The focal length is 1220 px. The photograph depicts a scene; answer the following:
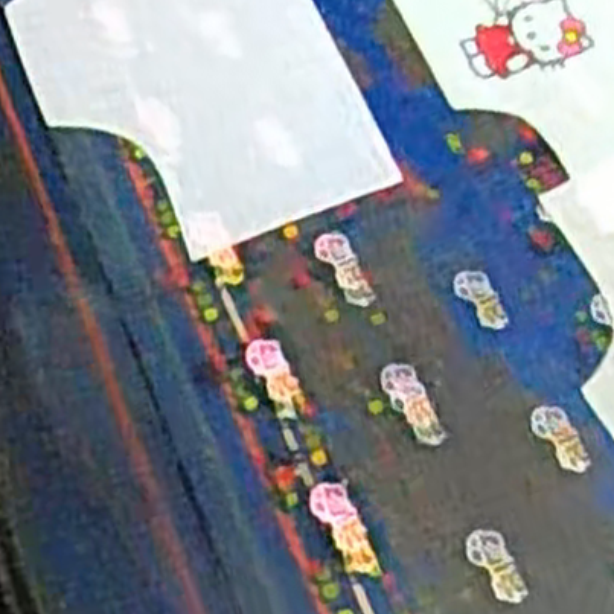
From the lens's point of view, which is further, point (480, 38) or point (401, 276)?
point (480, 38)

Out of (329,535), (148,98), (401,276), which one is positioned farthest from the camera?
(148,98)

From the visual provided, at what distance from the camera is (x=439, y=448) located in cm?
53.2

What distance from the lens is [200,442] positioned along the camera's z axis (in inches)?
21.70

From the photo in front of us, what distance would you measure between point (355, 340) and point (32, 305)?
16.6 cm

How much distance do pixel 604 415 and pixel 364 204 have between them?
0.514ft

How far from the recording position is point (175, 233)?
60.3 cm

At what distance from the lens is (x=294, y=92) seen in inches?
24.71

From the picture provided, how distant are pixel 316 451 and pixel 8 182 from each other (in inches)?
9.20

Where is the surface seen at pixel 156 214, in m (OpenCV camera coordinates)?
(-0.075, -0.046, 0.610)

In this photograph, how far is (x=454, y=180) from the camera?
0.598m

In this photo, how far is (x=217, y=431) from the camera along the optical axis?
549 mm

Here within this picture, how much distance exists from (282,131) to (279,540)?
0.212 metres

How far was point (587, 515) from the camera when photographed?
50.9cm

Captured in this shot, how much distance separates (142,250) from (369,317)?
0.120 meters

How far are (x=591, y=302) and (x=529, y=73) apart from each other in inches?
5.52

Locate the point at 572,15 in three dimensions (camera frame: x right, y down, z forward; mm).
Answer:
(141, -155, 642)

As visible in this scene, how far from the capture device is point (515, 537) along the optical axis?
1.664 feet

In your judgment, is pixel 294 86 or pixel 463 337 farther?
pixel 294 86

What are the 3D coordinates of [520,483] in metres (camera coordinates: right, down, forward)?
(0.092, 0.076, 0.519)

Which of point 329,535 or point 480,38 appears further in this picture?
point 480,38

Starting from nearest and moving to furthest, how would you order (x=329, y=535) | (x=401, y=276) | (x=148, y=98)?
(x=329, y=535), (x=401, y=276), (x=148, y=98)

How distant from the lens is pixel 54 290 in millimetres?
608
